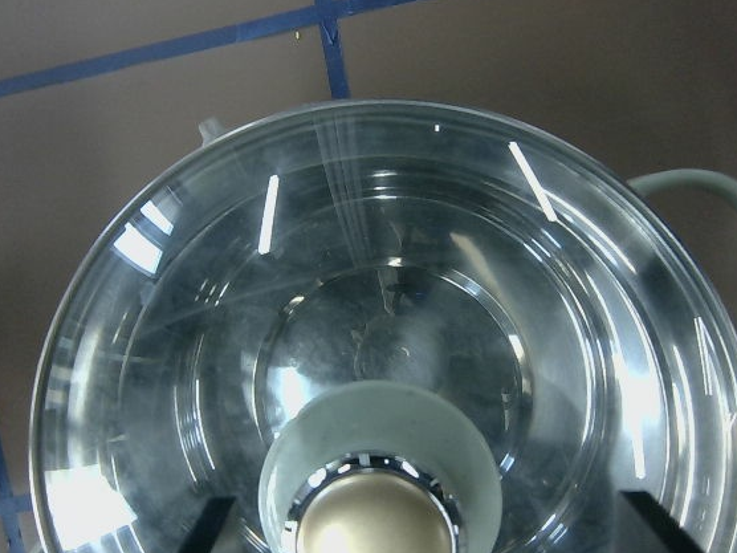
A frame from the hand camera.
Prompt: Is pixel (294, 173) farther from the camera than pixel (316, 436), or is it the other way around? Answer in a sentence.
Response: In terms of distance to the camera, between pixel (294, 173) and pixel (316, 436) the larger belongs to pixel (294, 173).

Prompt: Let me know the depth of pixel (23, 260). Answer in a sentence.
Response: From the viewpoint of this photo, pixel (23, 260) is 0.356 metres away.

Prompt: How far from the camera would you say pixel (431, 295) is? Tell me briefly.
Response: The camera sees pixel (431, 295) at a depth of 0.296 metres.

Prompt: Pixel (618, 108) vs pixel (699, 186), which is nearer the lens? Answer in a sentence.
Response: Of pixel (618, 108) and pixel (699, 186), the shallower in depth is pixel (699, 186).

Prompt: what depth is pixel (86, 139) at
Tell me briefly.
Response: From the lens, pixel (86, 139) is about 0.348 metres away.

